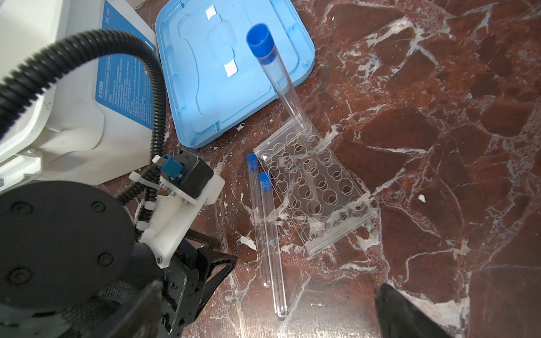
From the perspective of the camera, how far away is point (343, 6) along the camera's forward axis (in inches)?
11.99

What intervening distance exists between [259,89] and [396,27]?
187mm

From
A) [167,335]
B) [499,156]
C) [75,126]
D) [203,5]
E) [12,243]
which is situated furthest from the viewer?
[203,5]

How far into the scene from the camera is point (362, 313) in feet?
0.713

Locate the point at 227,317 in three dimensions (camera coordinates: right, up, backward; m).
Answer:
(-0.054, -0.177, -0.269)

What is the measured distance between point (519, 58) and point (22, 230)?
0.391 meters

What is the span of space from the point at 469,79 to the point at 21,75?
33.7 centimetres

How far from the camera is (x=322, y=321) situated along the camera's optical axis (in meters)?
0.228

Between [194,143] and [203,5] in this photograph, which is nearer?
[194,143]

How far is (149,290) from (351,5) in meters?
0.371

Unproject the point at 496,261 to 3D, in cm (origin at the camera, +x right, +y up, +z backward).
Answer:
(19.6, -7.5, -19.0)

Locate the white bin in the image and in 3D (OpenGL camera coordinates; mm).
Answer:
[79,100], at (-238, 80, -261)

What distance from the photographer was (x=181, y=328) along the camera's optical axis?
0.183 metres

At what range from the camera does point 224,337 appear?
26.5 cm

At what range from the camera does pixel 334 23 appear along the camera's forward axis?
11.97 inches

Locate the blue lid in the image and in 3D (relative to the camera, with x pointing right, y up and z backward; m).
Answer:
(233,62), at (-0.063, 0.165, -0.354)

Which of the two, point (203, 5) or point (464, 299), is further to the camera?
point (203, 5)

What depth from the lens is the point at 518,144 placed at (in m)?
0.202

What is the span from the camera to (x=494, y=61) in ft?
0.734
